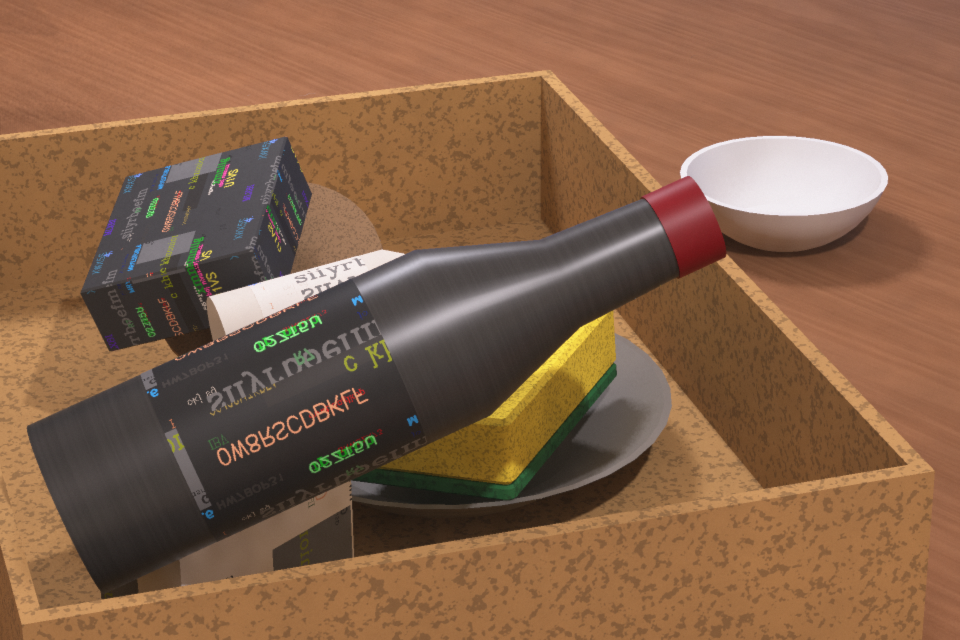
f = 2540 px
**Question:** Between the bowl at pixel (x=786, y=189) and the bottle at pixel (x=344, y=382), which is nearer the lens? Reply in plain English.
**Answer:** Of the bottle at pixel (x=344, y=382) and the bowl at pixel (x=786, y=189), the lower depth value goes to the bottle.

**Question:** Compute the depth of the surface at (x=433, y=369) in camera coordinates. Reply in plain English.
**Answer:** The surface at (x=433, y=369) lies at roughly 80.7 centimetres from the camera.

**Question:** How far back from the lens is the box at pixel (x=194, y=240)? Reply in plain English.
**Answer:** The box at pixel (x=194, y=240) has a depth from the camera of 96.7 centimetres.

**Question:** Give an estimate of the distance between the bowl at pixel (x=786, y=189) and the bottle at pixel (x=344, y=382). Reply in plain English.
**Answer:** The straight-line distance between the bowl at pixel (x=786, y=189) and the bottle at pixel (x=344, y=382) is 46.6 centimetres.

